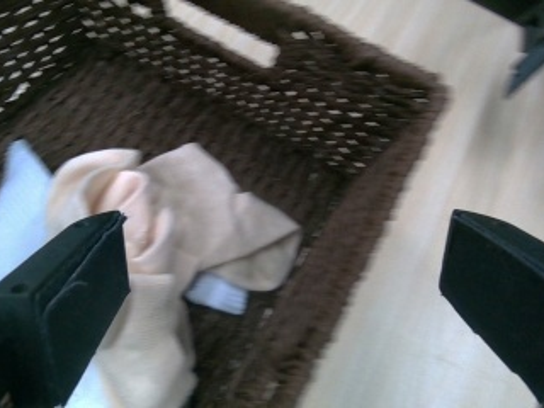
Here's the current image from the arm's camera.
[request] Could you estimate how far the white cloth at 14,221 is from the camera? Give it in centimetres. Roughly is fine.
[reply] 20 centimetres or so.
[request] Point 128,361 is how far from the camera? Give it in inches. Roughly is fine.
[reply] It's roughly 7 inches from the lens.
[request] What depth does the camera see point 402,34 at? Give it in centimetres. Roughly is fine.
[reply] 38 centimetres, roughly.
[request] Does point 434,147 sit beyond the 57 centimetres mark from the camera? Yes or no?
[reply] No.
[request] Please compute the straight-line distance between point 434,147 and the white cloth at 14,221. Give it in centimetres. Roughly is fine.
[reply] About 32 centimetres, straight-line.
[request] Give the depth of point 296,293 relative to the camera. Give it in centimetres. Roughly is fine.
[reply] Close to 20 centimetres.
